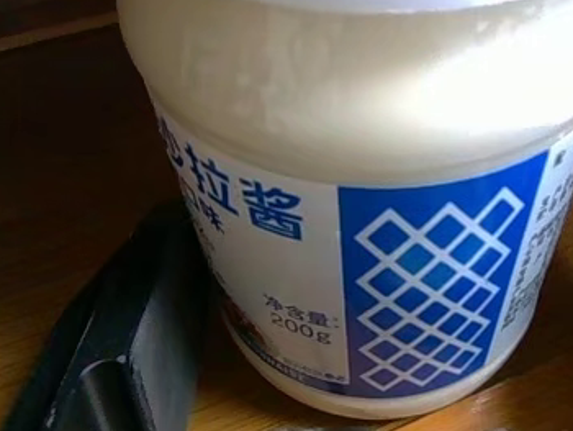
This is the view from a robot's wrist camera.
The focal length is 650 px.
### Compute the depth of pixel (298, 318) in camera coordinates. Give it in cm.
8.1 cm.

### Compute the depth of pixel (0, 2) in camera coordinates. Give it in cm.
16.3 cm.

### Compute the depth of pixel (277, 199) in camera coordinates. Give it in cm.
6.6 cm.

